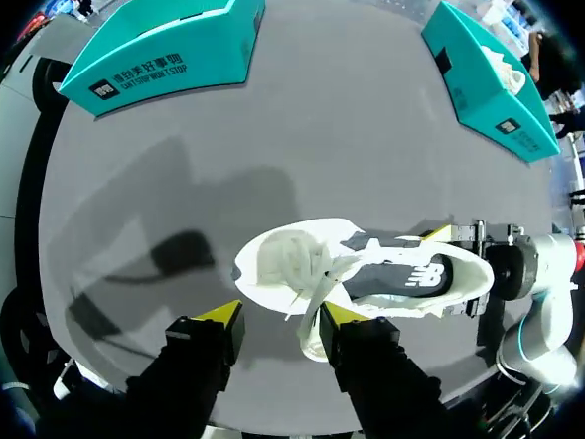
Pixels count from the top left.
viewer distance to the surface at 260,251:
21.7 centimetres
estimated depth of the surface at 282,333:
25.4 centimetres
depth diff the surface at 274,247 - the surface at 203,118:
-5.4 centimetres
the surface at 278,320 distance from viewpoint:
25.6 centimetres
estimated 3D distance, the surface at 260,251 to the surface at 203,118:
22.0 centimetres
